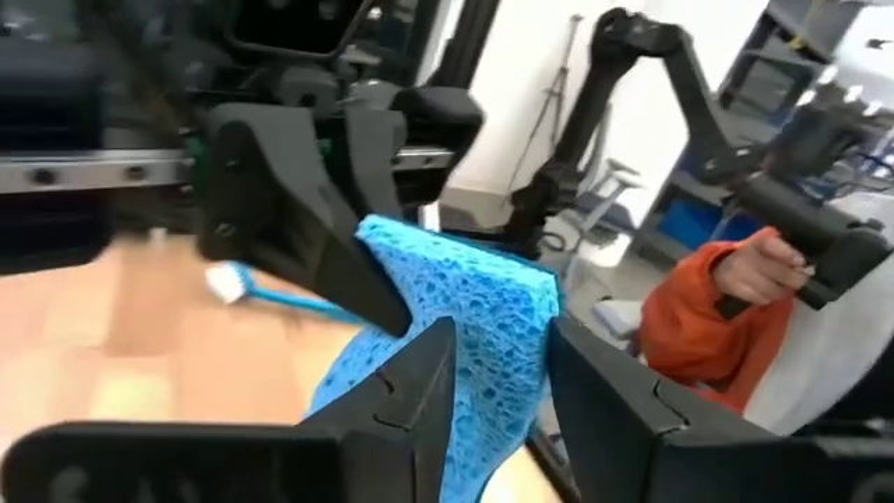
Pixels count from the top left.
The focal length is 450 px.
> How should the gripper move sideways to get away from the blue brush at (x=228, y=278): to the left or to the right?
right
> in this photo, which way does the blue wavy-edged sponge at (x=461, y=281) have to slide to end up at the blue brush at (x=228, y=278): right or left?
left
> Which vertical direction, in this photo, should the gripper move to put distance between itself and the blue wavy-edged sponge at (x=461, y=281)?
down
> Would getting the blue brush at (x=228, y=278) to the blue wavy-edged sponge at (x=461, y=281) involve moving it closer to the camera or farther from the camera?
closer
